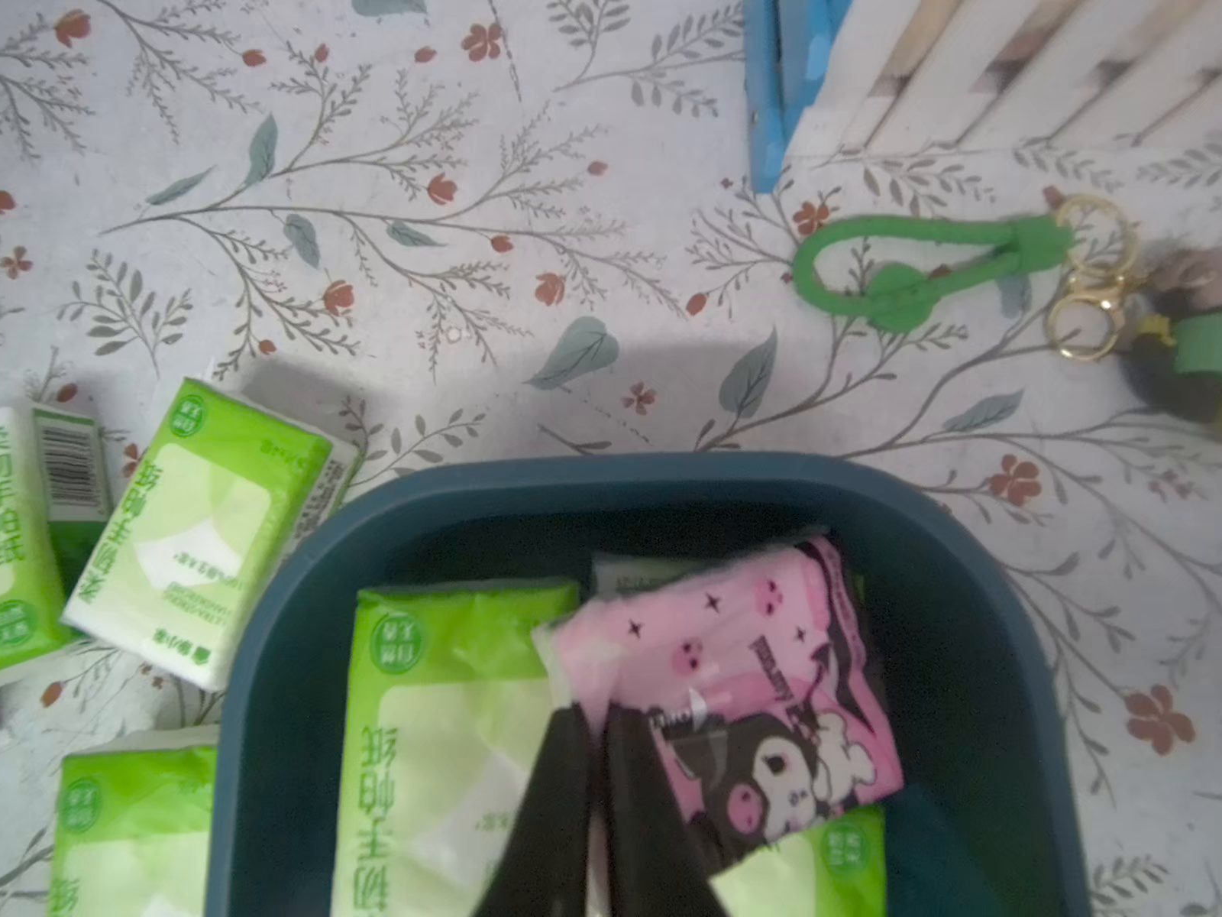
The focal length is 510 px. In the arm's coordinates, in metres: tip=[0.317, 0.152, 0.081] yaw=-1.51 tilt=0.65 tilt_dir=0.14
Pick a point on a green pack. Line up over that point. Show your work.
Green pack: at (447, 676)
Going straight down, the gripper lands at: (599, 742)
Offset right in the image ≈ -0.033 m
Offset up in the image ≈ 0.008 m
Image right, in the arm's axes = (cos(yaw), sin(yaw)) = (cos(-1.51), sin(-1.51)) = (0.061, -0.998)
Image up, in the arm's axes = (-sin(yaw), cos(yaw)) = (0.998, 0.061)
Move = offset right * image right + offset up * image up = -0.033 * (0.061, -0.998) + 0.008 * (0.998, 0.061) = (0.006, 0.033) m
New position = tip + move = (0.317, 0.152) + (0.006, 0.033) = (0.323, 0.185) m
Length of the move = sqrt(0.006^2 + 0.033^2) = 0.034 m
Lined up before the move (within 0.02 m)? 0.034 >= 0.02, so no
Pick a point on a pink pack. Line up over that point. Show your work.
Pink pack: at (768, 704)
Going straight down, the gripper lands at: (599, 742)
Offset right in the image ≈ 0.031 m
Offset up in the image ≈ 0.006 m
Image right, in the arm's axes = (cos(yaw), sin(yaw)) = (cos(-1.51), sin(-1.51)) = (0.061, -0.998)
Image up, in the arm's axes = (-sin(yaw), cos(yaw)) = (0.998, 0.061)
Move = offset right * image right + offset up * image up = 0.031 * (0.061, -0.998) + 0.006 * (0.998, 0.061) = (0.008, -0.031) m
New position = tip + move = (0.317, 0.152) + (0.008, -0.031) = (0.325, 0.121) m
Length of the move = sqrt(0.008^2 + (-0.031)^2) = 0.032 m
Lined up before the move (within 0.02 m)? 0.032 >= 0.02, so no
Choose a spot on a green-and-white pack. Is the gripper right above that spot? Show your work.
Green-and-white pack: at (239, 482)
Going straight down, the gripper lands at: (599, 742)
Offset right in the image ≈ -0.108 m
Offset up in the image ≈ 0.051 m
Image right, in the arm's axes = (cos(yaw), sin(yaw)) = (cos(-1.51), sin(-1.51)) = (0.061, -0.998)
Image up, in the arm's axes = (-sin(yaw), cos(yaw)) = (0.998, 0.061)
Move = offset right * image right + offset up * image up = -0.108 * (0.061, -0.998) + 0.051 * (0.998, 0.061) = (0.044, 0.111) m
New position = tip + move = (0.317, 0.152) + (0.044, 0.111) = (0.361, 0.263) m
Length of the move = sqrt(0.044^2 + 0.111^2) = 0.119 m
Lined up (within 0.02 m)? 0.119 >= 0.02, so no
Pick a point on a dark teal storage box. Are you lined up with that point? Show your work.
Dark teal storage box: at (1018, 810)
Going straight down, the gripper lands at: (599, 742)
Offset right in the image ≈ 0.080 m
Offset up in the image ≈ -0.014 m
Image right, in the arm's axes = (cos(yaw), sin(yaw)) = (cos(-1.51), sin(-1.51)) = (0.061, -0.998)
Image up, in the arm's axes = (-sin(yaw), cos(yaw)) = (0.998, 0.061)
Move = offset right * image right + offset up * image up = 0.080 * (0.061, -0.998) + (-0.014) * (0.998, 0.061) = (-0.009, -0.081) m
New position = tip + move = (0.317, 0.152) + (-0.009, -0.081) = (0.308, 0.071) m
Length of the move = sqrt((-0.009)^2 + (-0.081)^2) = 0.081 m
Lined up (within 0.02 m)? 0.081 >= 0.02, so no
